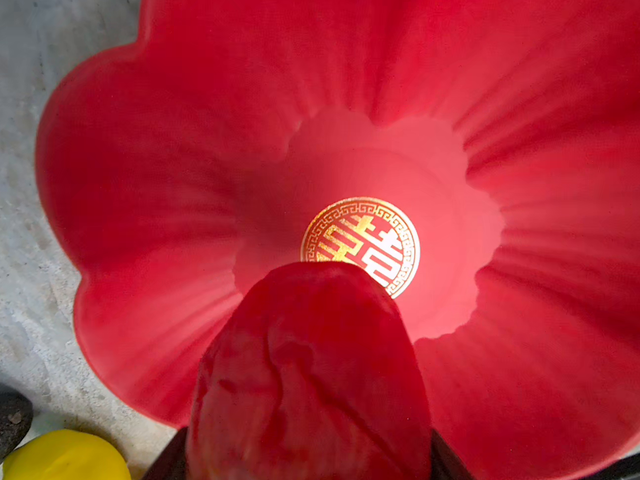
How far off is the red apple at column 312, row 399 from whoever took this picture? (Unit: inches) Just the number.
2.7
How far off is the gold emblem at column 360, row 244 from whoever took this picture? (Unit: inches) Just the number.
6.7
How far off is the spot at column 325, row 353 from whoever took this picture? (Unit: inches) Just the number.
3.0
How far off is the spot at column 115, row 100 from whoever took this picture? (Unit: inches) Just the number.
4.2
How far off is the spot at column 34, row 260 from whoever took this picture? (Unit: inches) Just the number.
7.4
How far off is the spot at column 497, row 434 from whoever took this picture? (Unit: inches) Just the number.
6.7
